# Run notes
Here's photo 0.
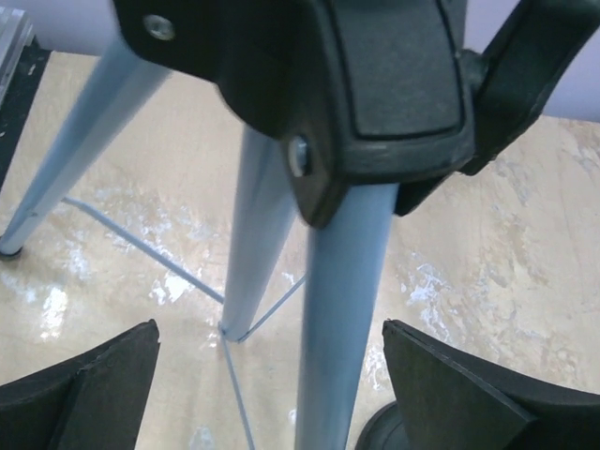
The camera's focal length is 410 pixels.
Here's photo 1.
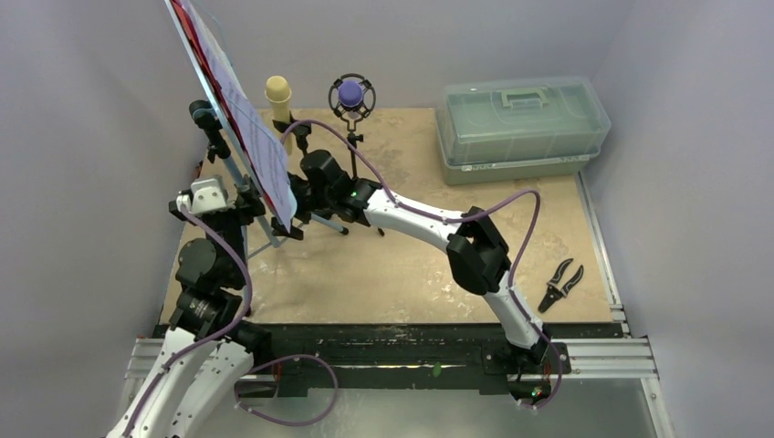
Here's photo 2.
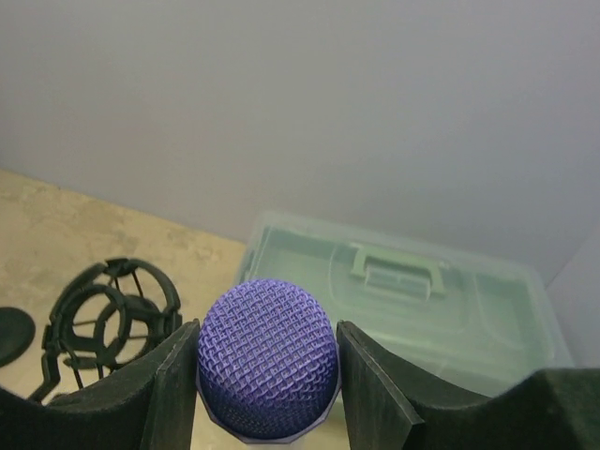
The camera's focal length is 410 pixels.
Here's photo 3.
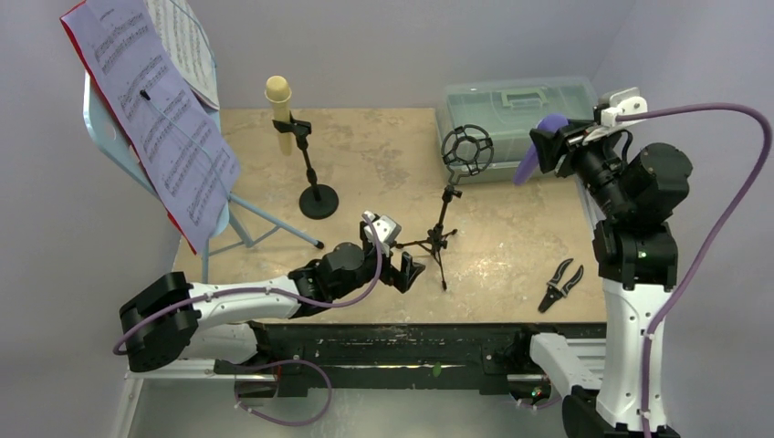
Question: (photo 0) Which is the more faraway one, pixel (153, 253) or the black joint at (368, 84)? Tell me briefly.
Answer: Pixel (153, 253), I'd say.

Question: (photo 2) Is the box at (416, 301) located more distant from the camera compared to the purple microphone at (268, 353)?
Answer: Yes

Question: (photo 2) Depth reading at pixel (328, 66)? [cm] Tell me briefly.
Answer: Maybe 59.6 centimetres.

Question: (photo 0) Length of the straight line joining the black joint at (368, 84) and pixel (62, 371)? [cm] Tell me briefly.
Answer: Somewhere around 8.8 centimetres.

